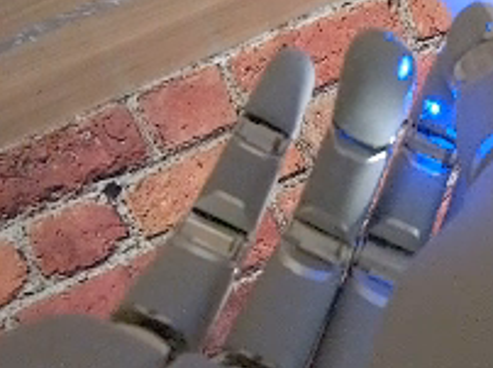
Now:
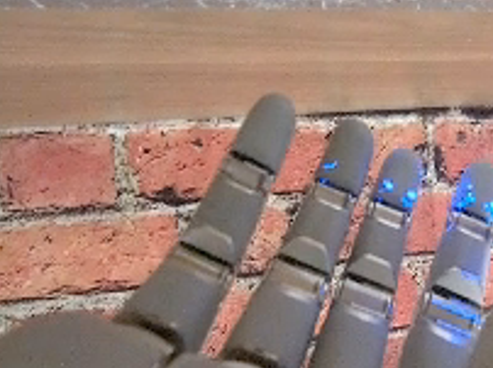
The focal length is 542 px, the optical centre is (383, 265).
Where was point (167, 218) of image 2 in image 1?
hidden
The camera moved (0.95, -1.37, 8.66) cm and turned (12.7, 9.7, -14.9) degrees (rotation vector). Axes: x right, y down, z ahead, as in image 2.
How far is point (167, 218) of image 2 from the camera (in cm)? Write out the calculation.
Match in image 1: hidden, so can't triangulate
Depth: about 48.3 cm
